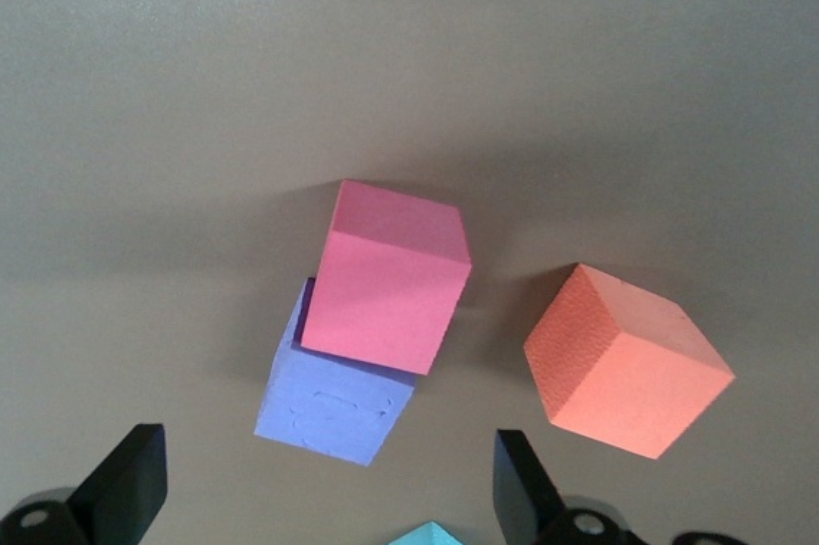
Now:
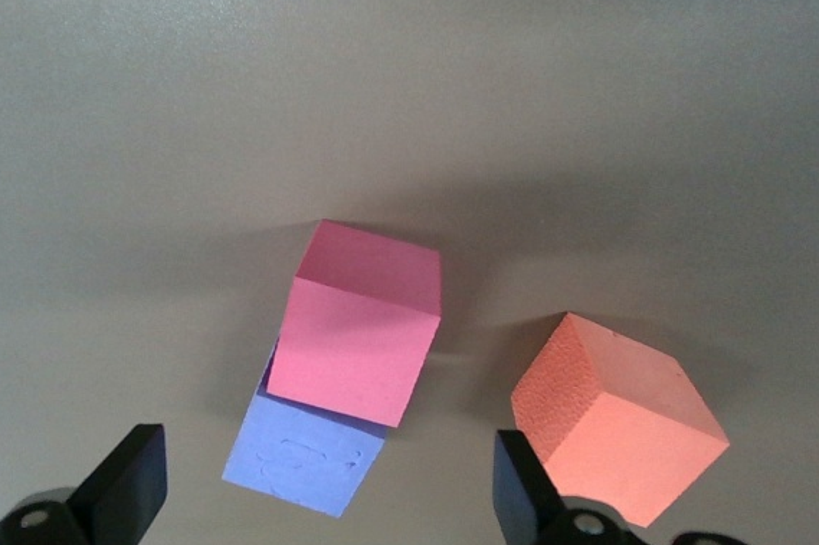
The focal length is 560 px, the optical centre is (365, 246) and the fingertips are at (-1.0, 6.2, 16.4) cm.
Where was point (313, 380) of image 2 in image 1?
[346, 332]
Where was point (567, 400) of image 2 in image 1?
[585, 343]
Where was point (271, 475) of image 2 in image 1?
[303, 427]
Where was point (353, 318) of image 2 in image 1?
[385, 269]
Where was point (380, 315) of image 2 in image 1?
[412, 266]
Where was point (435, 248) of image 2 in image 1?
[454, 204]
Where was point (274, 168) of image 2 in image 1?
[297, 129]
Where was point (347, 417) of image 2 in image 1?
[379, 367]
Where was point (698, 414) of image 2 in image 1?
[705, 352]
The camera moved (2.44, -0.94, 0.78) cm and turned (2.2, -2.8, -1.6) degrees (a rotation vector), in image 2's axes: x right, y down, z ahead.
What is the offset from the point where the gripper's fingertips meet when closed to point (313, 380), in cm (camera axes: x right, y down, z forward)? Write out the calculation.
In image 1: (346, 332)
Lens distortion: small
With the camera's turn undone = (346, 332) rotated by (-2.2, 2.8, 1.6) degrees = (371, 354)
Shift in x = 371 − 313 = 58 px
Pixels from centre = 371 − 365 = 6 px
Depth = (focal length × move right − pixels from centre × move ahead) / shift = (560 × 2.44 − 6 × 0.78) / 58 = (1366.4 − 4.68) / 58 = 1361.72 / 58 = 23.5 cm
Right of the camera = (x − centre x) × depth / focal length = (313 − 365) × 23.5 / 560 = -2.2 cm
Down from the camera = (y − centre y) × depth / focal length = (380 − 246) × 23.5 / 560 = 5.6 cm
From the fingertips = (right, down, depth) − fingertips = (-2.2, 5.6, 23.5) − (-1.0, 6.2, 16.4) = (-1.2, -0.6, 7.1) cm
Between the fingers? no
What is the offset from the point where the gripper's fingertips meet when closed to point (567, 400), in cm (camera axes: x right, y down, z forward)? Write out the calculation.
In image 1: (585, 343)
Lens distortion: small
With the camera's turn undone = (585, 343) rotated by (-2.2, 2.8, 1.6) degrees = (616, 374)
Shift in x = 616 − 567 = 49 px
Pixels from centre = 616 − 365 = 251 px
Depth = (focal length × move right − pixels from centre × move ahead) / shift = (560 × 2.44 − 251 × 0.78) / 49 = (1366.4 − 195.78) / 49 = 1170.62 / 49 = 23.9 cm
Right of the camera = (x − centre x) × depth / focal length = (567 − 365) × 23.9 / 560 = 8.6 cm
Down from the camera = (y − centre y) × depth / focal length = (400 − 246) × 23.9 / 560 = 6.6 cm
From the fingertips = (right, down, depth) − fingertips = (8.6, 6.6, 23.9) − (-1.0, 6.2, 16.4) = (9.6, 0.4, 7.5) cm
Between the fingers? no
